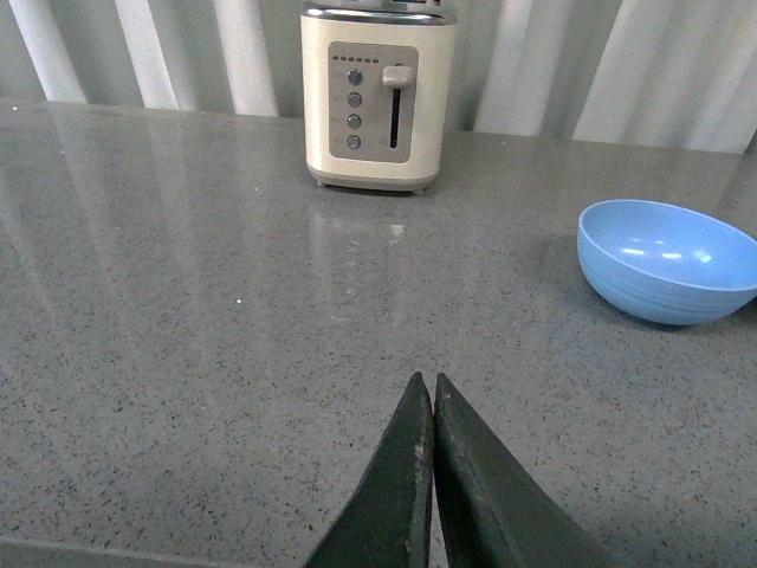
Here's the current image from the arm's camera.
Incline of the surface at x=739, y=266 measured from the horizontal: 70°
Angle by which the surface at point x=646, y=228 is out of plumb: 18°
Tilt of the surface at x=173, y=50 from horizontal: 87°
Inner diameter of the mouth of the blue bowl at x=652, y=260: 5 in
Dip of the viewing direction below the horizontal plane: 33°
